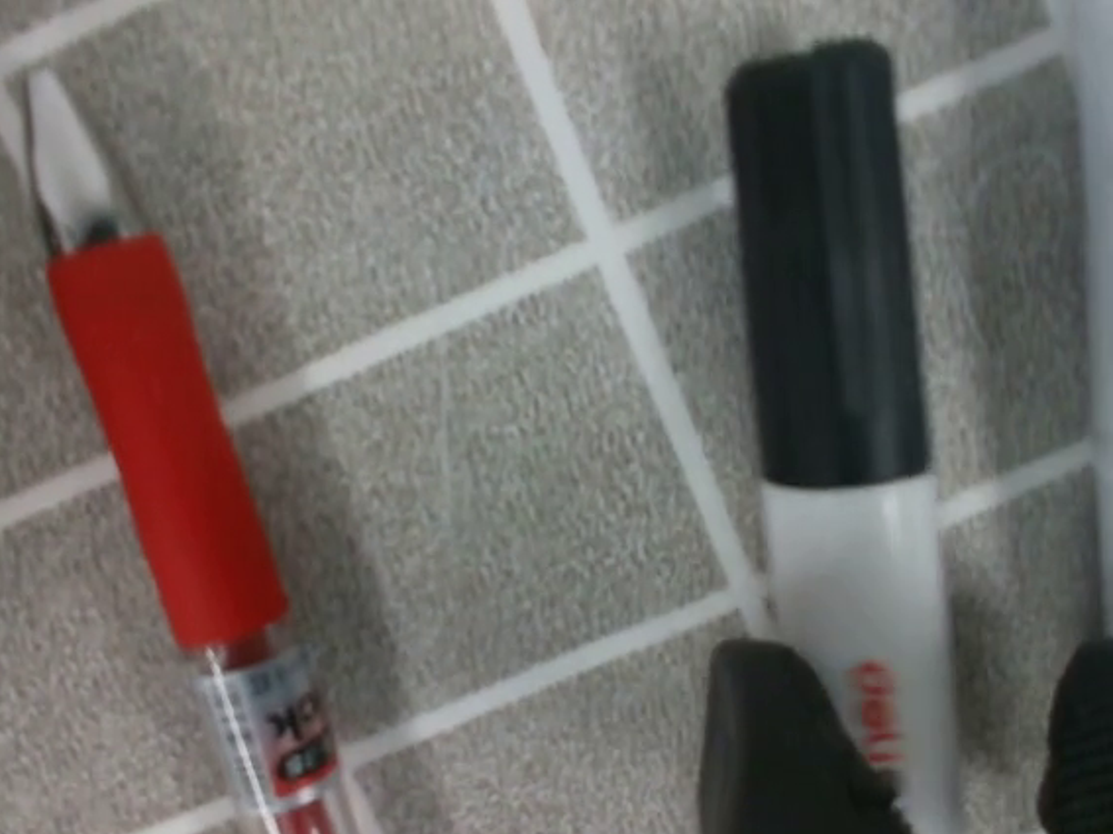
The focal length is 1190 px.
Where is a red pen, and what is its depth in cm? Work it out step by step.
Location: (116, 285)
Endpoints: (140, 539), (250, 497)
Size in the image = √((250 − 140)² + (539 − 497)²) = 118 px
Physical size ≈ 1.1 cm
Depth = focal length × physical size / size in the image = 1190 × 1.1 / 118 = 11.1 cm
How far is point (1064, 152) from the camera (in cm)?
11.6
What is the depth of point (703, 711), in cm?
12.8
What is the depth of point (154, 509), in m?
0.114
